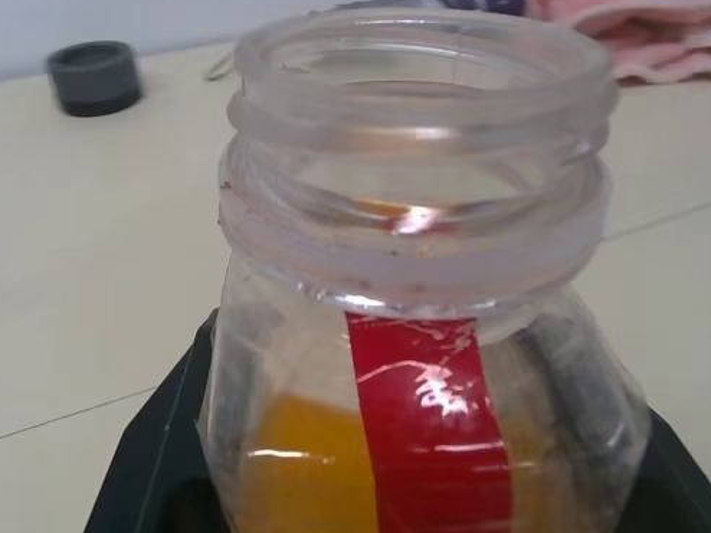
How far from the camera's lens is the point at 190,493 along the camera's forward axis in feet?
0.197

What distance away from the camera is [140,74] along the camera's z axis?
0.478m

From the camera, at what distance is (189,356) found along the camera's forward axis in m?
0.077

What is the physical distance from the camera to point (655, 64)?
447 mm

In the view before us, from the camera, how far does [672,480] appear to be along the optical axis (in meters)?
0.067

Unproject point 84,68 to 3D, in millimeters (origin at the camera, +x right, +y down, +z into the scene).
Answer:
(-199, -146, 402)

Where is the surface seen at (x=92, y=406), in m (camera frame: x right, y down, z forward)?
(-0.102, 0.055, 0.213)

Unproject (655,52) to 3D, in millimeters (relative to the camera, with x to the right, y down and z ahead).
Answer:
(234, -167, 449)

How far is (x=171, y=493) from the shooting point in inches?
2.31

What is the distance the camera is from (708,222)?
0.299m

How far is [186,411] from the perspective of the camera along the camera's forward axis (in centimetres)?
6.8

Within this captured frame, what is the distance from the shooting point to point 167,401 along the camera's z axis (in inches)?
2.78
